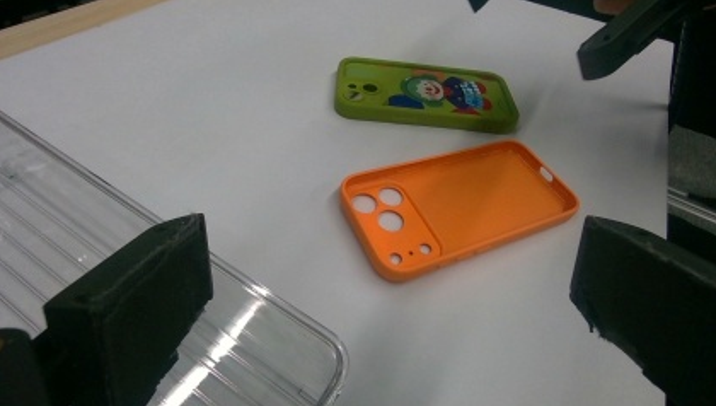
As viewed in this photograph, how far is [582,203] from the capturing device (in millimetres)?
262

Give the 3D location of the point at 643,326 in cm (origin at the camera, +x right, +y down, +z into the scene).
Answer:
(5.4, 2.3, 6.9)

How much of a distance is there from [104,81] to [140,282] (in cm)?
30.5

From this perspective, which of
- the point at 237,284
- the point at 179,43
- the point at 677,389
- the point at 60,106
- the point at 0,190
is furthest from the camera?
the point at 179,43

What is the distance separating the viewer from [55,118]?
0.26m

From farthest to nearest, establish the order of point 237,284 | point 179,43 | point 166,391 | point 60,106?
point 179,43, point 60,106, point 237,284, point 166,391

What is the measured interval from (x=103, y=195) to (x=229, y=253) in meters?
0.09

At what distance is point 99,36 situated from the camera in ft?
1.09

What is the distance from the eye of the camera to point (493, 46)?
1.314 ft

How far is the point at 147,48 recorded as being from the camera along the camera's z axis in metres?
0.33

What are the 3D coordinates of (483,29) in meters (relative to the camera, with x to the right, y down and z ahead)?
(0.144, -0.199, 0.424)

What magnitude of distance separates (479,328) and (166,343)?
0.537 feet

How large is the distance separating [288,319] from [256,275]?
0.03 m

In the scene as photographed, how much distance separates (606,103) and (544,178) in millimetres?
152

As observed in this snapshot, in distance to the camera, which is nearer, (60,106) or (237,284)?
(237,284)

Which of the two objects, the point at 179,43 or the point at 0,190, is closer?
the point at 0,190

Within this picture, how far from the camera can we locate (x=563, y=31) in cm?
44.6

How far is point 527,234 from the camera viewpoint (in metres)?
0.23

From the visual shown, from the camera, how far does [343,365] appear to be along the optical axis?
174 mm

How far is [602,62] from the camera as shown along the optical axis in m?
0.17

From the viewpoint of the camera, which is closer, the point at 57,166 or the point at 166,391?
the point at 166,391

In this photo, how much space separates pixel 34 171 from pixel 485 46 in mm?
407

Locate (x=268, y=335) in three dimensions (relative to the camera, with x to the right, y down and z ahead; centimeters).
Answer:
(-4.3, 6.4, 17.9)
